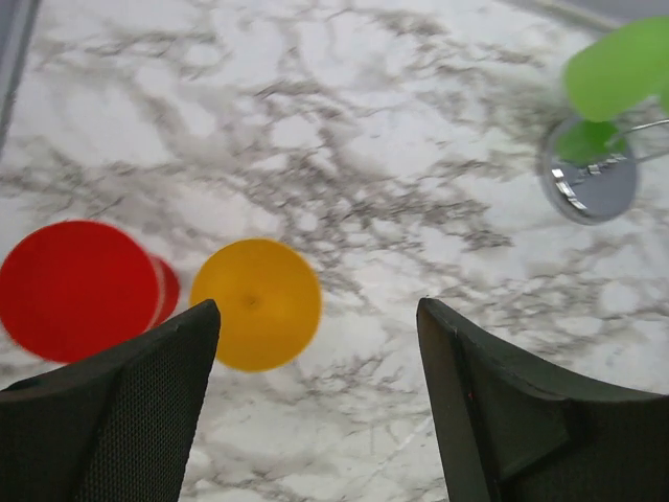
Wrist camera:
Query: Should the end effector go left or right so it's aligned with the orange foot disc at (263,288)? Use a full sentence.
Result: To center on the orange foot disc at (263,288), the arm must translate left.
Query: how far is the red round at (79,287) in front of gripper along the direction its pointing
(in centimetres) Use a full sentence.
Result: The remaining forward travel before the fingers are even with the red round at (79,287) is 5.5 centimetres.
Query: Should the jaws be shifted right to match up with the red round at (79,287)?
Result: no
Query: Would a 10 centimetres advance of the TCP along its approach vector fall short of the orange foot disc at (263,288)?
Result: no
